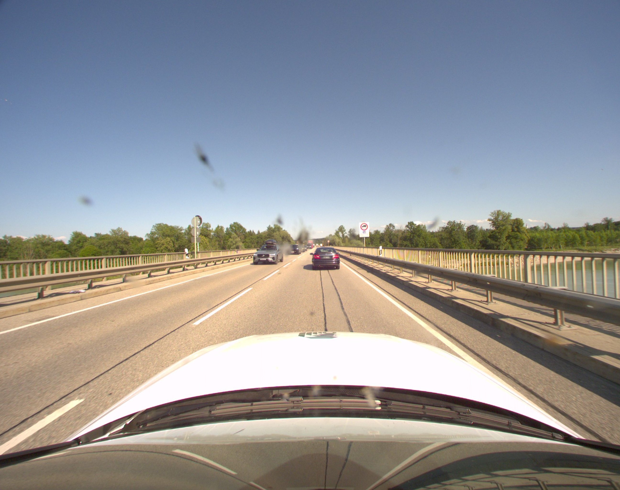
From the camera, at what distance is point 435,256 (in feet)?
31.3

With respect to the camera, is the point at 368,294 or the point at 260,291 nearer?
the point at 368,294

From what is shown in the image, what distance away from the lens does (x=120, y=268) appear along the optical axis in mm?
8383

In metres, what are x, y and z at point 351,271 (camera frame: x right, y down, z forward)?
(2.15, 1.56, 13.31)

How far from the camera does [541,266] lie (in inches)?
198

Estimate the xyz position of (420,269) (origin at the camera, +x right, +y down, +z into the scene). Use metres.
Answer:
(3.52, 0.84, 7.72)

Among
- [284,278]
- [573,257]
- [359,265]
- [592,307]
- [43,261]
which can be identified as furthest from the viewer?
[359,265]

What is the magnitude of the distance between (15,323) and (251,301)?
4662mm

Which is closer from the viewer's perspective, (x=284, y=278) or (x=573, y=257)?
(x=573, y=257)

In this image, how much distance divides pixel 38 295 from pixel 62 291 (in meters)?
0.65

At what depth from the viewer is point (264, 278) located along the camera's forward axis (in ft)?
36.3

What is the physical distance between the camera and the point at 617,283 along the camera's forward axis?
377cm

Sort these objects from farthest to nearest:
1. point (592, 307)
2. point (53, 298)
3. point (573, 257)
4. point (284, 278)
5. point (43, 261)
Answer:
point (284, 278) > point (43, 261) > point (53, 298) > point (573, 257) > point (592, 307)

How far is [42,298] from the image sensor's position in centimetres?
625

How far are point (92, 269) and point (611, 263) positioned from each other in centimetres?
1415

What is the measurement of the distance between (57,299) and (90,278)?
44.4 inches

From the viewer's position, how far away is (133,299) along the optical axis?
22.5 ft

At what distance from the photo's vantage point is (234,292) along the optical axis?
7.61 metres

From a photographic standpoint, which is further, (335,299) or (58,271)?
(58,271)

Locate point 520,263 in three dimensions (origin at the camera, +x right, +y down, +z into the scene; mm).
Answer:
(4887, 457, 5504)

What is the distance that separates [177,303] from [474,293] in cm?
786

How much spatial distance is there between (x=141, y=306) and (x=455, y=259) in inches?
384

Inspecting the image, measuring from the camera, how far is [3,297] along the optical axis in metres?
6.46
